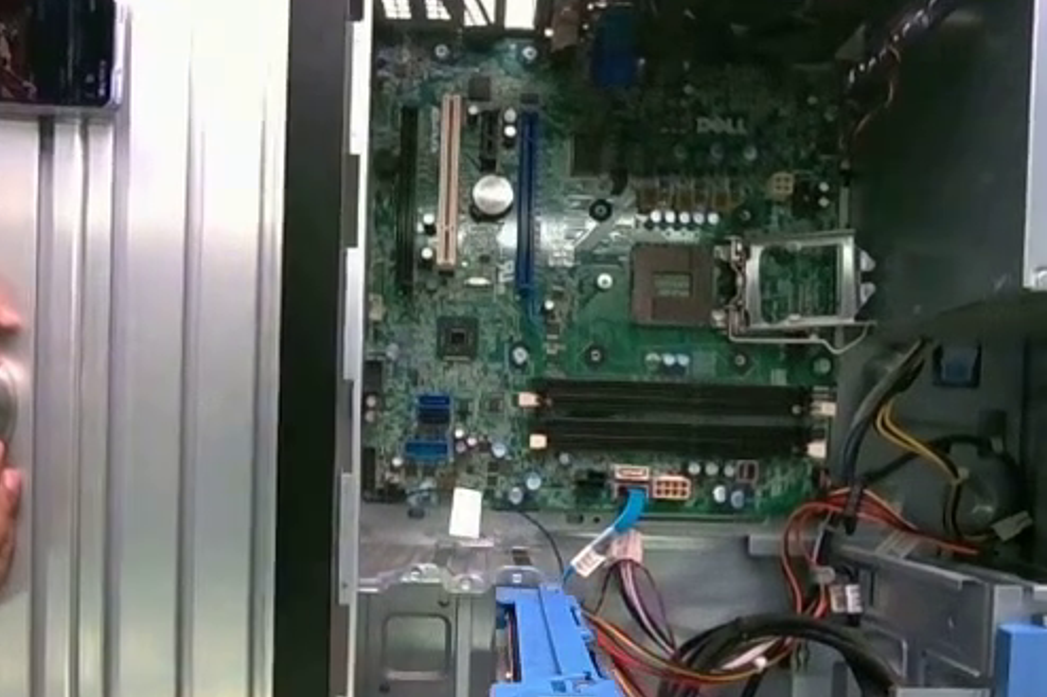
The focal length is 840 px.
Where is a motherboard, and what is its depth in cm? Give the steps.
Pixel: (607, 259)
Endpoints: (599, 514), (614, 74)
Size in the image = √((614 − 599)² + (514 − 74)²) = 440 px
Physical size ≈ 22.5 cm
Distance from the camera = focal length × physical size / size in the image = 840 × 22.5 / 440 = 43.0 cm
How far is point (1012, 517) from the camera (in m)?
0.431
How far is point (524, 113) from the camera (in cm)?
42.3
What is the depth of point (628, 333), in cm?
43.0
